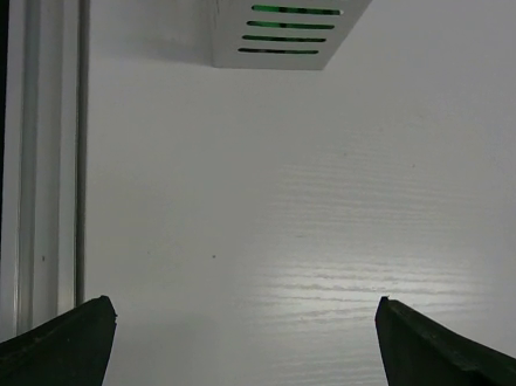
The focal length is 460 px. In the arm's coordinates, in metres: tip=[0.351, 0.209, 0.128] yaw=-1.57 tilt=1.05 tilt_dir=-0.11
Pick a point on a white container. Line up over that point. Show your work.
White container: at (277, 39)
Going straight down, the gripper lands at: (213, 322)
Error right in the picture ≈ 0.033 m
Error up in the picture ≈ 0.160 m
Picture right, in the arm's axes = (cos(yaw), sin(yaw)) = (cos(-1.57), sin(-1.57)) = (0.001, -1.000)
Picture up, in the arm's axes = (-sin(yaw), cos(yaw)) = (1.000, 0.001)
Move = error right × picture right + error up × picture up = 0.033 × (0.001, -1.000) + 0.160 × (1.000, 0.001) = (0.160, -0.033) m
Target = tip + move = (0.351, 0.209) + (0.160, -0.033) = (0.511, 0.176) m
Distance to move = √(0.160² + (-0.033)²) = 0.163 m
Already lined up (within 0.02 m)? 0.163 ≥ 0.02, so no
